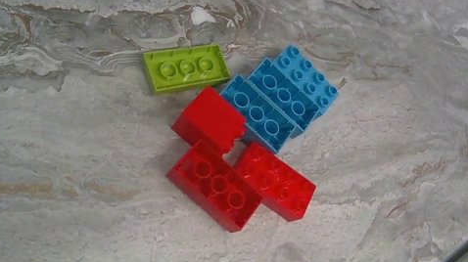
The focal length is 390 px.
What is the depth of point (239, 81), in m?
0.303
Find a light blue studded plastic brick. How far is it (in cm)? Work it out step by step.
Pixel: (291, 61)
Endpoints: (281, 53), (330, 104)
Size in the image = sqrt((330 - 281)^2 + (104 - 53)^2) = 71 px
Real size ≈ 6.2 cm
Depth = focal length * real size / size in the image = 390 * 6.2 / 71 = 34.1 cm
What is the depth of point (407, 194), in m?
0.376
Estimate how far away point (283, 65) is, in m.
0.327
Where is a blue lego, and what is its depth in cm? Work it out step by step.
Pixel: (268, 126)
Endpoints: (223, 90), (282, 144)
Size in the image = sqrt((282 - 223)^2 + (144 - 90)^2) = 80 px
Real size ≈ 6.3 cm
Depth = focal length * real size / size in the image = 390 * 6.3 / 80 = 30.7 cm
